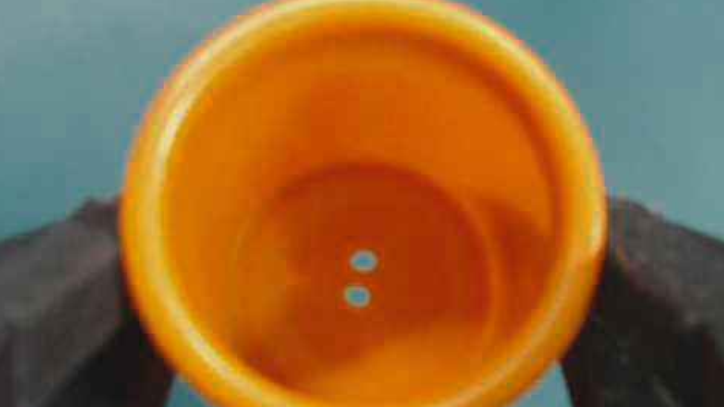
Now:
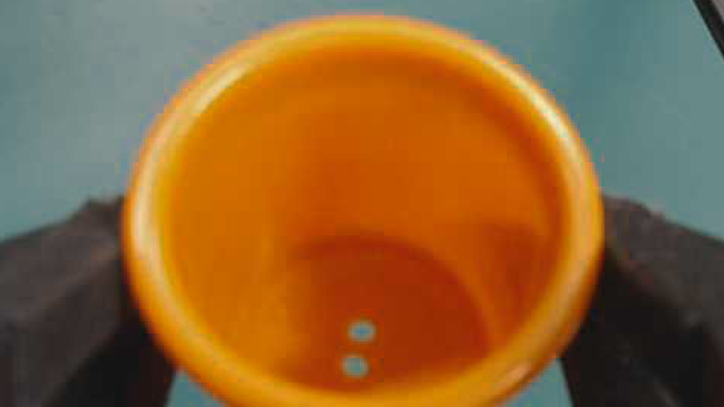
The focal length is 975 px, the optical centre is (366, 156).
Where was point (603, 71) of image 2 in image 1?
out of view
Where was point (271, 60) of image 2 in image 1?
moved
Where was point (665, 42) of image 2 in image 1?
out of view
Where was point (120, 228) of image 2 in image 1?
on the gripper
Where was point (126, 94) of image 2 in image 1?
out of view
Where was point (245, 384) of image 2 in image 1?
moved
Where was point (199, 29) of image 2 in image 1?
out of view
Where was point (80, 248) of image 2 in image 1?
on the gripper
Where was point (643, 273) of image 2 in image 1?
on the gripper
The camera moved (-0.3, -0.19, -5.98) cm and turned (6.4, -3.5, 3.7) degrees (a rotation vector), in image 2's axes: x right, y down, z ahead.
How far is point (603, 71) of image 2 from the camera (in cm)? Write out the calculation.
Same point in image 1: out of view, so can't triangulate
Depth ≈ 32.7 cm
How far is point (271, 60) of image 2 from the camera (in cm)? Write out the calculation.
Same point in image 1: it moved, so can't triangulate
Depth ≈ 13.7 cm
